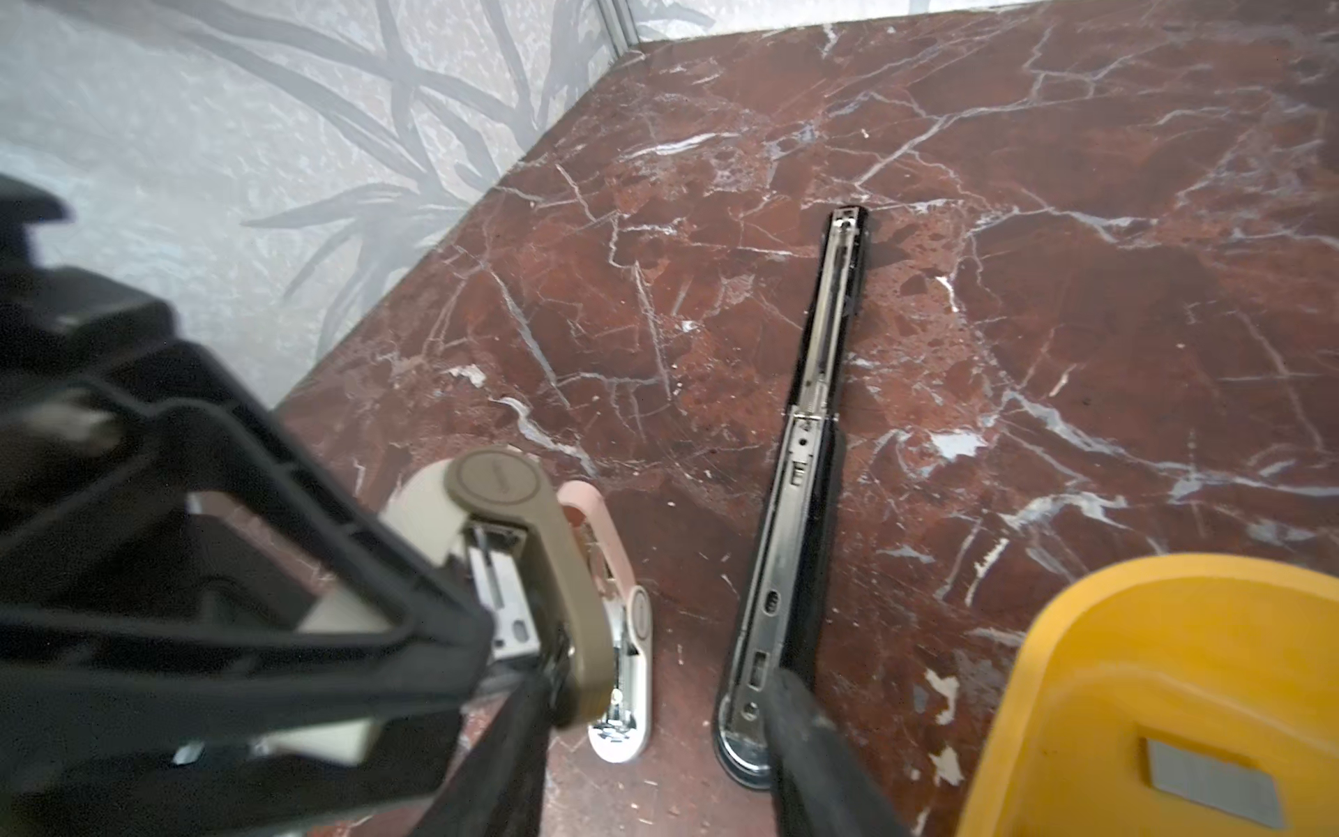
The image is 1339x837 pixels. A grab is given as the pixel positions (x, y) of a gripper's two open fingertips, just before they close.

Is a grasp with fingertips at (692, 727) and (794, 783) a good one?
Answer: No

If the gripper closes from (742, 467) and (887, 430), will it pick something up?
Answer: Yes

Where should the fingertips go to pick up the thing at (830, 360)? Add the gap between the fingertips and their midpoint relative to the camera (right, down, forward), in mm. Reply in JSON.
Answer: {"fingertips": [[770, 425], [864, 433]], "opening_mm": 47, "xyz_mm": [84, 4, 243]}

